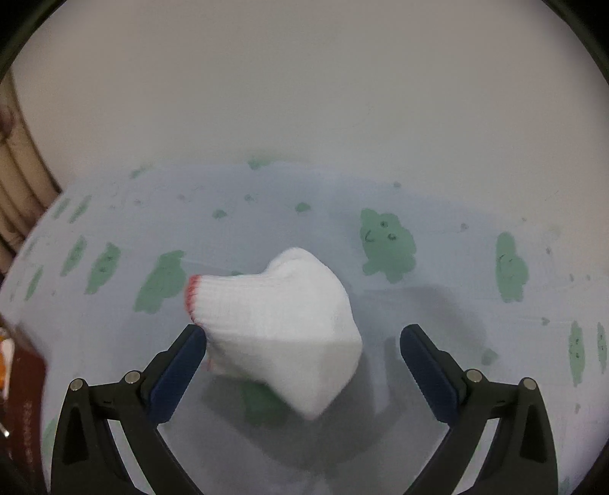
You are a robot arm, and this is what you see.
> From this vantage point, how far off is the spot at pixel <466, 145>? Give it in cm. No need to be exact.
15 centimetres
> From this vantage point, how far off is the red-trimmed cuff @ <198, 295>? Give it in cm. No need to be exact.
11 centimetres
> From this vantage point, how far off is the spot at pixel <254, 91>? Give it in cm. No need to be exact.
19 centimetres
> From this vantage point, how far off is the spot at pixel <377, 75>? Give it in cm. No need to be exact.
14 centimetres
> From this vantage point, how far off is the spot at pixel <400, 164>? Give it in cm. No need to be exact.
20 centimetres
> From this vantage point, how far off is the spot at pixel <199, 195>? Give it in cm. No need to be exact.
23 centimetres
